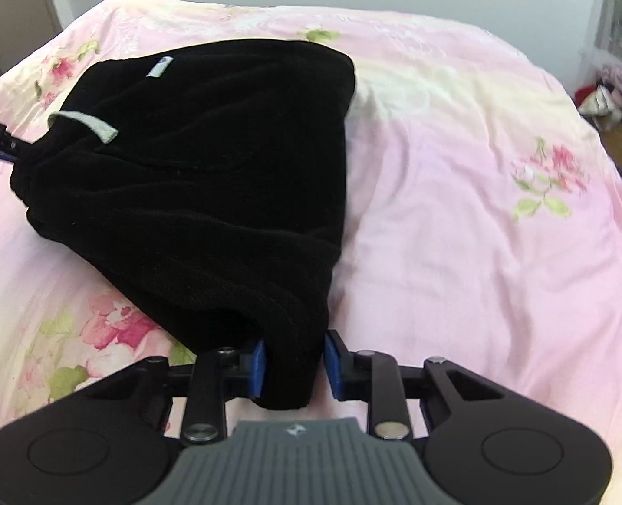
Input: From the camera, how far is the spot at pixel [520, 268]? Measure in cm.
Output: 19.1 cm
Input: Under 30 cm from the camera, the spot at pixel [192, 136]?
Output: yes
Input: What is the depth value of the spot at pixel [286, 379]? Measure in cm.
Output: 12.5 cm
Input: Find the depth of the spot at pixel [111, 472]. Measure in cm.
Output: 3.8 cm
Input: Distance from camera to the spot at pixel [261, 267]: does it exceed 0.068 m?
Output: yes
